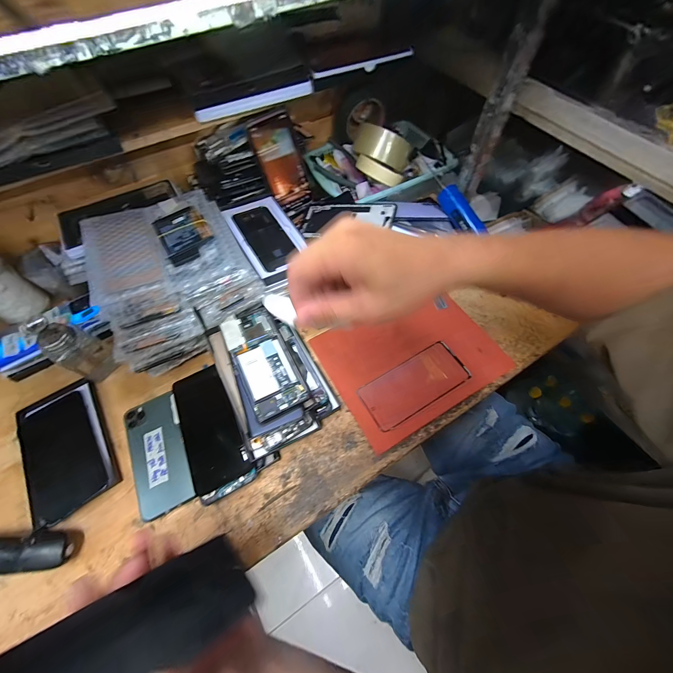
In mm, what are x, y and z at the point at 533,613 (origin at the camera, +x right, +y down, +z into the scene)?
(162, 228, 241)

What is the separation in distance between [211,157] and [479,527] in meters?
0.647

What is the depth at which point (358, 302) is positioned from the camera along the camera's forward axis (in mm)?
219

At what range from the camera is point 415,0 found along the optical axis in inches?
18.06

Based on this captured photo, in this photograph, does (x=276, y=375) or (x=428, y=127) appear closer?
(x=276, y=375)

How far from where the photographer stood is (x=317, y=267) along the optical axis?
0.684ft

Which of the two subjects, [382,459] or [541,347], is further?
[541,347]

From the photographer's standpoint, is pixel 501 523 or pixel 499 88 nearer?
pixel 501 523

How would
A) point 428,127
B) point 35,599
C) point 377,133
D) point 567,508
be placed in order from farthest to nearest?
point 428,127, point 377,133, point 35,599, point 567,508

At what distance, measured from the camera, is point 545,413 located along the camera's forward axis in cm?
88.8

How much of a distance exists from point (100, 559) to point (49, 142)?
19.59 inches

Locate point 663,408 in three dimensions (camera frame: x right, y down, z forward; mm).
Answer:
(236, 52, 211)

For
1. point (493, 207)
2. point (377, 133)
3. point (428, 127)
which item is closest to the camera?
point (377, 133)

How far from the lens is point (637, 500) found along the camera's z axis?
0.218 metres

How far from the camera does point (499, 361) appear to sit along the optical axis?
0.449m

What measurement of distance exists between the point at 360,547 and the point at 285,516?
21.0 cm

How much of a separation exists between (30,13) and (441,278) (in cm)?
24.8

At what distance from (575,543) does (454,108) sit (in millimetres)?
899

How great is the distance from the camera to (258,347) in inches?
16.01

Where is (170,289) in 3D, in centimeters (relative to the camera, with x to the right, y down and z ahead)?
(-21.1, -5.9, 37.2)

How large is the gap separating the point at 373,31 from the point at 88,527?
0.850 meters

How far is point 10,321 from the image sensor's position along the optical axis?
1.563ft

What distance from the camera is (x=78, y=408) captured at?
42.5 centimetres
